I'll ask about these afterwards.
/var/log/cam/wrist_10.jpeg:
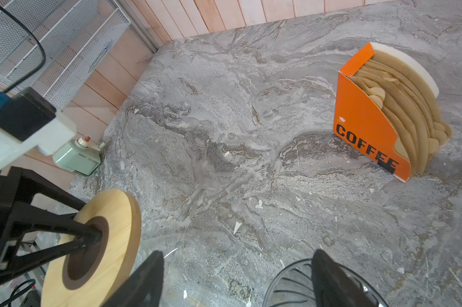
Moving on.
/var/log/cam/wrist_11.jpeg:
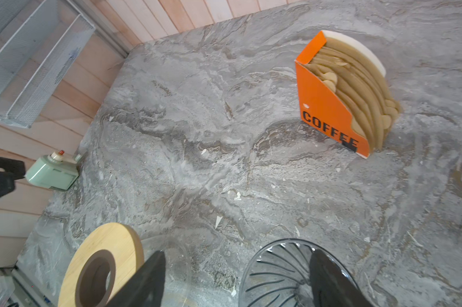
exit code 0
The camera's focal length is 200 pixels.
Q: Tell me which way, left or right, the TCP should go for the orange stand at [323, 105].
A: right
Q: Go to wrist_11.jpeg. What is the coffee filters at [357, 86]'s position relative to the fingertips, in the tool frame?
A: 14.5 cm right / 4.3 cm up / 17.5 cm forward
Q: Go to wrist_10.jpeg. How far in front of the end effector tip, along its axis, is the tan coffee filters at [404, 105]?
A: 15.2 cm
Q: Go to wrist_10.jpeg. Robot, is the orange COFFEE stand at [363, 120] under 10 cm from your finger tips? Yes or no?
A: no
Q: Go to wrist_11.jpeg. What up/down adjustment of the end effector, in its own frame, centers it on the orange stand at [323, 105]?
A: 1.9 cm up
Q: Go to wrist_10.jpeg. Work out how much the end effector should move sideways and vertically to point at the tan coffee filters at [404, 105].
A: 18.7 cm right / 2.8 cm up
